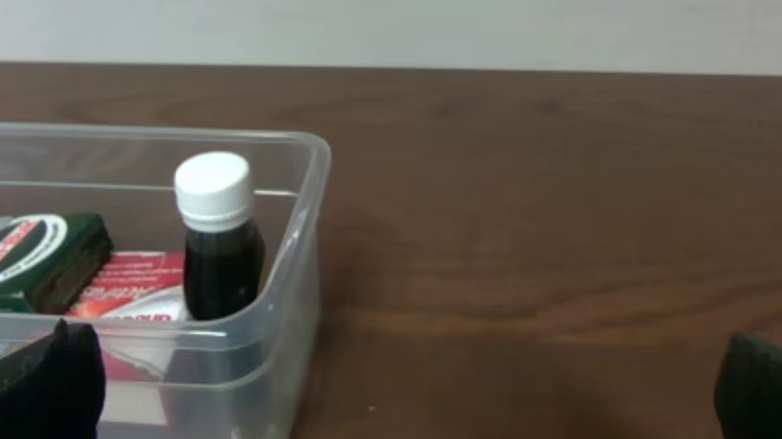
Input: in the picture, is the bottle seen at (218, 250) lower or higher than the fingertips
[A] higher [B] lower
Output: [A]
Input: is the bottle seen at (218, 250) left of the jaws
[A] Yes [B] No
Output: [A]
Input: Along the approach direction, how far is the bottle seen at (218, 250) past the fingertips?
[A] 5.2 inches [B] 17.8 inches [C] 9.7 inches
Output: [A]
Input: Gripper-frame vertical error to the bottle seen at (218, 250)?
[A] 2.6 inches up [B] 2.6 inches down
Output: [B]
